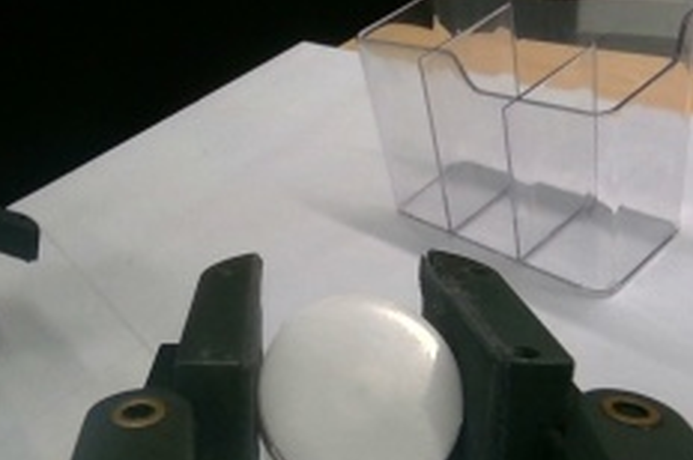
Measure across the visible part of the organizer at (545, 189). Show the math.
Real span ≈ 12.8 cm
Opposite edges: (381, 131), (685, 148)
Span in pixels = sqrt((685 - 381)^2 + (148 - 131)^2) = 304 px
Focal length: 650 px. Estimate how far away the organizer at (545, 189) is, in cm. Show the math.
Depth = focal length * real span / span in pixels = 650 * 12.8 / 304 = 27.4 cm
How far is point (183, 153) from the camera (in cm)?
49.4
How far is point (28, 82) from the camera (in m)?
0.863
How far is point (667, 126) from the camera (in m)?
0.240
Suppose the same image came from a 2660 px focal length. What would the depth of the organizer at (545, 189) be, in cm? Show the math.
Depth = focal length * real span / span in pixels = 2660 * 12.8 / 304 = 112.0 cm
